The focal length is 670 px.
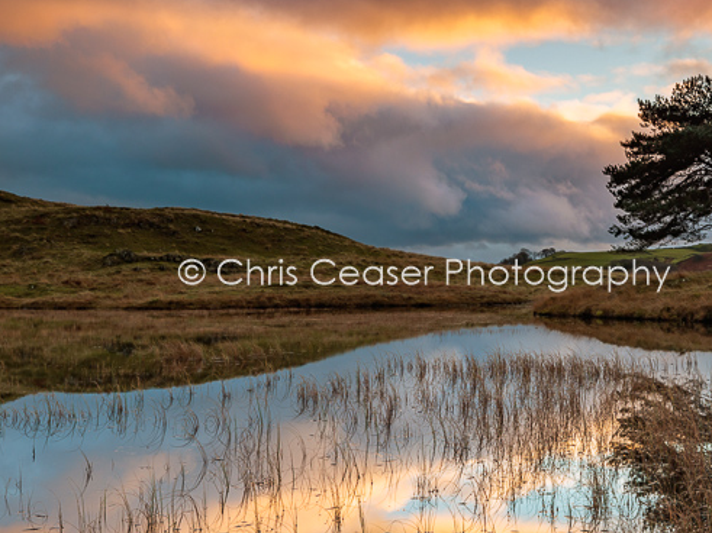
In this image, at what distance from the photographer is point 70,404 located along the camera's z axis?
1473cm

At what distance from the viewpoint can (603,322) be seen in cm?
4078

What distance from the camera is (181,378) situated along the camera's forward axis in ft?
59.7

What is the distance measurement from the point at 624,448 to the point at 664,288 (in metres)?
35.2

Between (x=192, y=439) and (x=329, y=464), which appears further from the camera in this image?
(x=192, y=439)

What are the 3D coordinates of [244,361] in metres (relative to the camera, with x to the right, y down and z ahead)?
(-3.47, 3.02, 21.65)

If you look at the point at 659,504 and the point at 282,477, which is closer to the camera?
the point at 659,504

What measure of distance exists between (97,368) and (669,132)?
39.1m

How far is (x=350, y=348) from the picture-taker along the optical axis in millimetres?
25963

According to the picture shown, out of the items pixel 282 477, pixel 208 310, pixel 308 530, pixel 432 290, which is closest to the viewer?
pixel 308 530

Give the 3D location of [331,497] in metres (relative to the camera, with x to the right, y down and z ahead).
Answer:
(-0.27, 2.69, 7.81)

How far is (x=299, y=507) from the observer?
747cm

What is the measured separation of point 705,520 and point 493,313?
154ft

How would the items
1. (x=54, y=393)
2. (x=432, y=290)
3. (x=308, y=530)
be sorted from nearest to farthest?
(x=308, y=530)
(x=54, y=393)
(x=432, y=290)

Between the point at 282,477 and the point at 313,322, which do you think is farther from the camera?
the point at 313,322

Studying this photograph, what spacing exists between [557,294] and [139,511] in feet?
146

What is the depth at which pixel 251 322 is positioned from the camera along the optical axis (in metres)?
42.2

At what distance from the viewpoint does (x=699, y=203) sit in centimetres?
4277

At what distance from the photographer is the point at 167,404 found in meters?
14.4

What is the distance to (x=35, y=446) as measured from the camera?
36.2 ft

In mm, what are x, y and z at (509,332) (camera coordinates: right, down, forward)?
(7808, 3354, 33199)

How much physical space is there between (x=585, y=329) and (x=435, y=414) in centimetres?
2443

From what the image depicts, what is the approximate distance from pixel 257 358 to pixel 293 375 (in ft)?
14.3
